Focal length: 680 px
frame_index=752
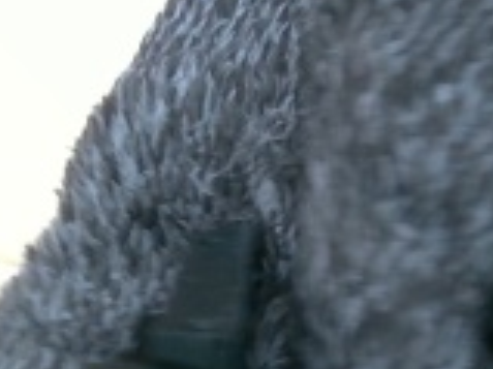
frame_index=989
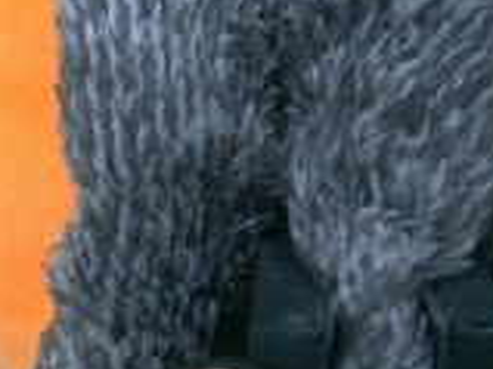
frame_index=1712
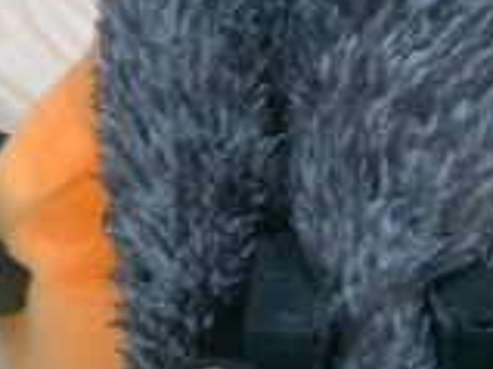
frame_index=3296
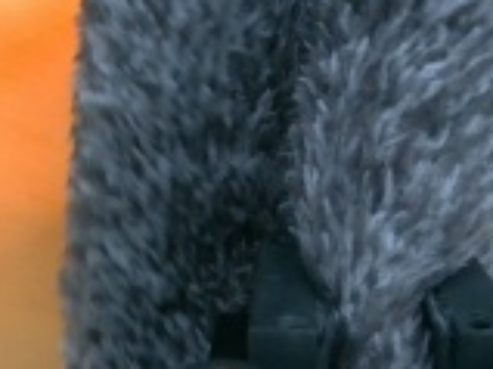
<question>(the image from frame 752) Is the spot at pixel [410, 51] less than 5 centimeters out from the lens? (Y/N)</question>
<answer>N.</answer>
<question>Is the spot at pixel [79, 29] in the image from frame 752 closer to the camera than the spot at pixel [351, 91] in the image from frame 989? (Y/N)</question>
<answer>N.</answer>
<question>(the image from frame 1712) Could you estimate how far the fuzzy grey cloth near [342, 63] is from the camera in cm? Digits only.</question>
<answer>8.6</answer>
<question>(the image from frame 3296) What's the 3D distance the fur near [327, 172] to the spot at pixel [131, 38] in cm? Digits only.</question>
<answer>3.2</answer>
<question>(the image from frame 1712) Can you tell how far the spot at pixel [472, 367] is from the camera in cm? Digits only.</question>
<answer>7.4</answer>
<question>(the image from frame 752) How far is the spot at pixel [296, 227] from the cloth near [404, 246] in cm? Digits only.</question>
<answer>1.6</answer>
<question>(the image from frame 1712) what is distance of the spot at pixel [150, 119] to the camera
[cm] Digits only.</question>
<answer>9.1</answer>
